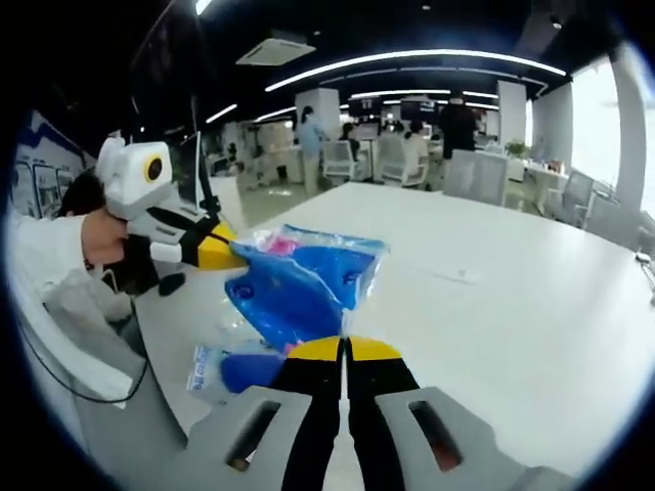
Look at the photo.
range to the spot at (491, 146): 3012mm
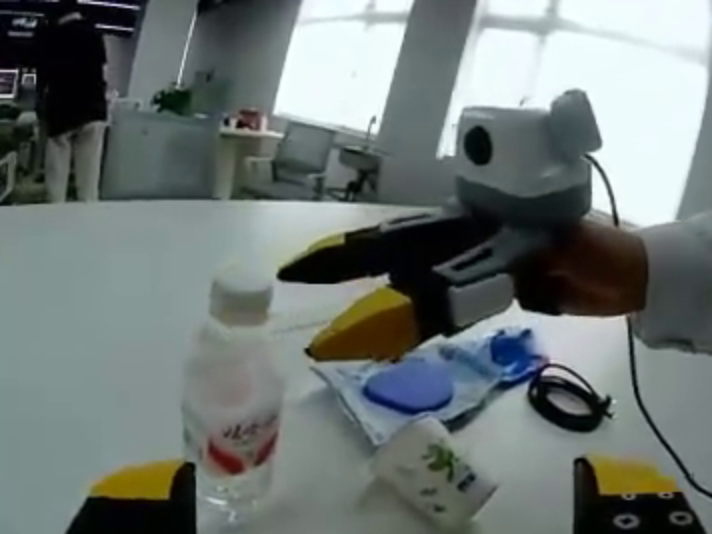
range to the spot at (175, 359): 405mm
